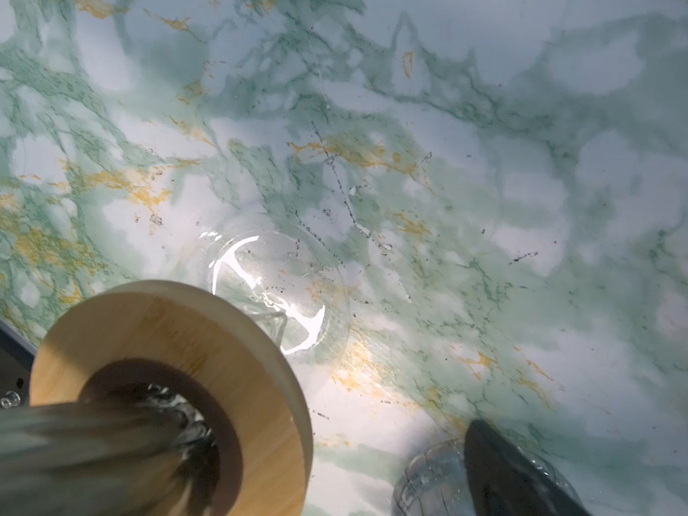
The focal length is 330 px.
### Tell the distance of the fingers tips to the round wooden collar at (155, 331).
2.0 in

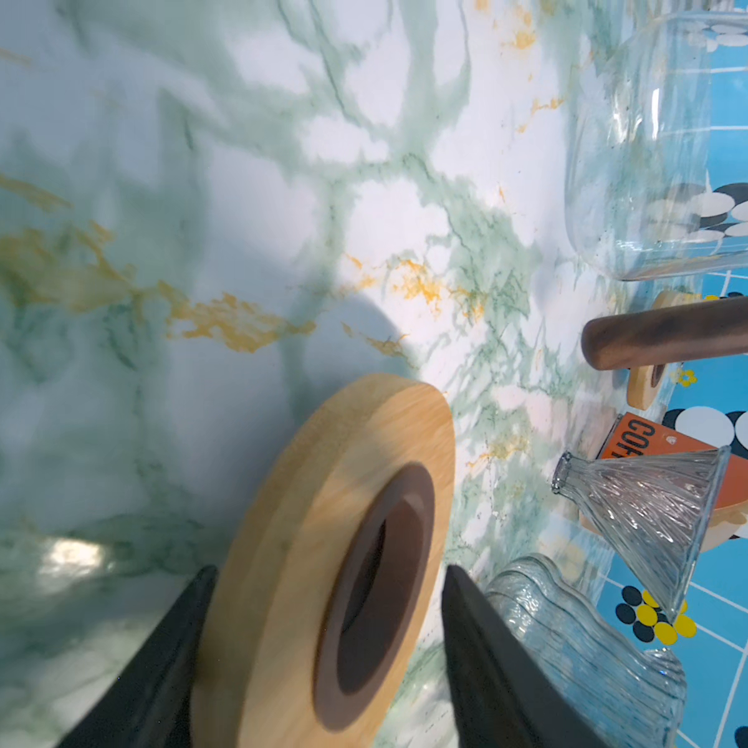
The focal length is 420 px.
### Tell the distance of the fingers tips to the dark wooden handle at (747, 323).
7.0 in

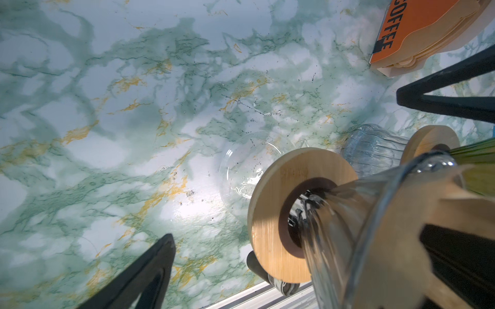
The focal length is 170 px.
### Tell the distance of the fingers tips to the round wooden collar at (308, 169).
2.4 in

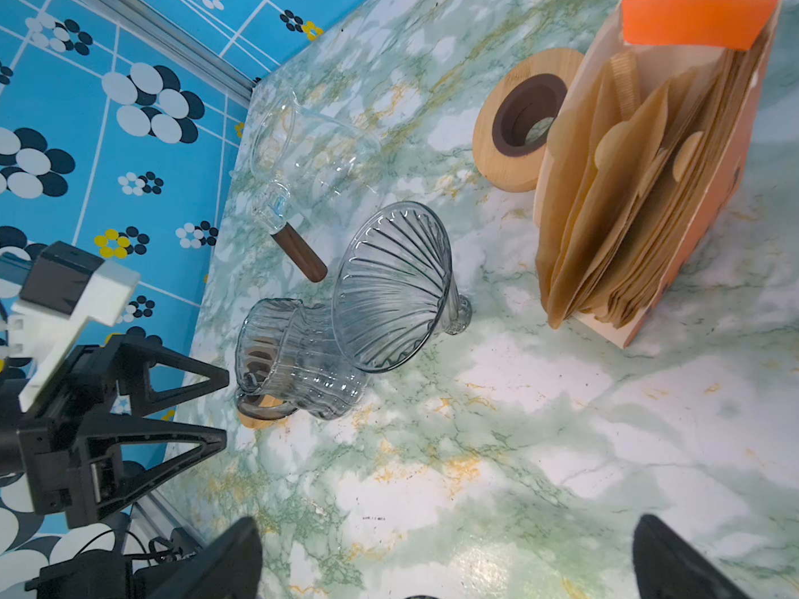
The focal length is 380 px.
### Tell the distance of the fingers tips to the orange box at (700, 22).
7.1 in

